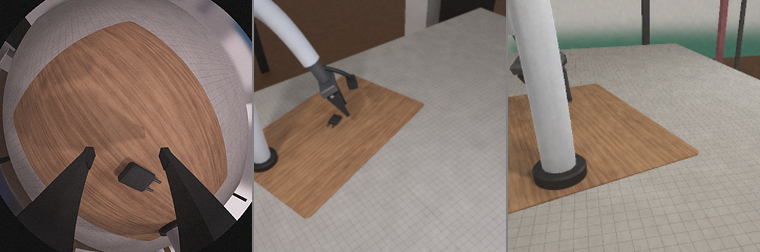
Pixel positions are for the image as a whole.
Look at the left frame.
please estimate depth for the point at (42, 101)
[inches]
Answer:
Approx. 4.2 inches
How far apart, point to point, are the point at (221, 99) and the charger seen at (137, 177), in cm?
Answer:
Approx. 26.8 centimetres
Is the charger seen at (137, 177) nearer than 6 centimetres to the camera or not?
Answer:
No
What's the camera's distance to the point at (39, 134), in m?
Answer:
Approx. 0.106 metres
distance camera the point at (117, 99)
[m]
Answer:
Approx. 0.116 metres
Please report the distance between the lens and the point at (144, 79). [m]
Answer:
Approx. 0.118 metres
